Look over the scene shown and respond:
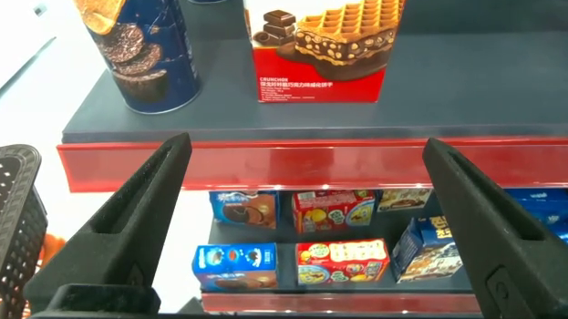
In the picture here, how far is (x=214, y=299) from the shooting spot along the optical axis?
523 millimetres

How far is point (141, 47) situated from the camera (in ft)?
0.643

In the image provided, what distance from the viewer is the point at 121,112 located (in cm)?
23.2

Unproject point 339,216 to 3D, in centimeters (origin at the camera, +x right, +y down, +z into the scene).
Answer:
(10.9, 11.2, 58.2)

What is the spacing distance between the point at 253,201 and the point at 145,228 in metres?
0.497

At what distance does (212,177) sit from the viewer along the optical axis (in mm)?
222

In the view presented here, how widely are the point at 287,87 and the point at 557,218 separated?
53.7 centimetres

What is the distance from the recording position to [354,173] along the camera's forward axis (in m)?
0.218

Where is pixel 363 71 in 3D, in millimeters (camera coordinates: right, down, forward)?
(57, -63, 213)

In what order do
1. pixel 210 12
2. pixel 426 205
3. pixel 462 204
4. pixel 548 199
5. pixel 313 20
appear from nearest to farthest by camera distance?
1. pixel 462 204
2. pixel 313 20
3. pixel 210 12
4. pixel 548 199
5. pixel 426 205

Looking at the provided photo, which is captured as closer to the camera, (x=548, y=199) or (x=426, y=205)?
(x=548, y=199)

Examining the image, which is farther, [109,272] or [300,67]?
[300,67]

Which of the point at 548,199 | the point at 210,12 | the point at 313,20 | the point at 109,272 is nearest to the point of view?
the point at 109,272

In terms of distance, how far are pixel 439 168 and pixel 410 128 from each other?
107 mm

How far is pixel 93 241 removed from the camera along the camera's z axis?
0.074 metres

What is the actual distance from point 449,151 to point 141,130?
0.653ft

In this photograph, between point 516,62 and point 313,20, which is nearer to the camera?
point 313,20

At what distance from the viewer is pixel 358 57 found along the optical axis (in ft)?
0.675

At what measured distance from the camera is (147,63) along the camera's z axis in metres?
0.204

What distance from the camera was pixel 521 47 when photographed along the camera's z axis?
0.908 ft

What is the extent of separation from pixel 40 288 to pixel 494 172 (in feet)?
0.858

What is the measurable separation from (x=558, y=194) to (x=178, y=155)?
62.6 centimetres

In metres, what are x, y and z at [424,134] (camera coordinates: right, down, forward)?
(0.102, -0.018, 0.215)
